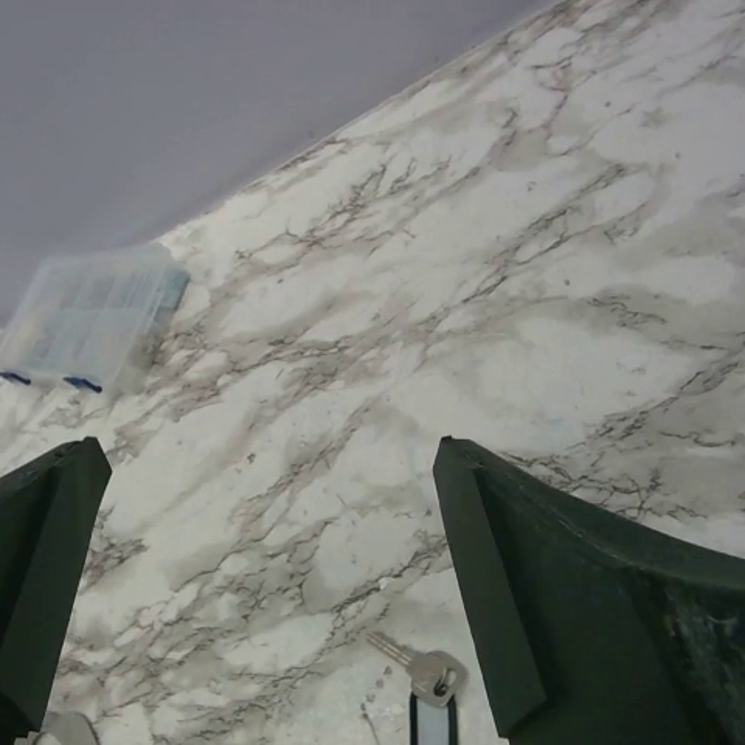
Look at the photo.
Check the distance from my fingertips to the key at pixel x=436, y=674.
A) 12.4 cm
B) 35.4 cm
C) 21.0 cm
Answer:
C
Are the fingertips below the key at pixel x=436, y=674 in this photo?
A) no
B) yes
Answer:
A
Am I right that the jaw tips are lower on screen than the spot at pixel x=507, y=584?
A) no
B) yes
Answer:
A
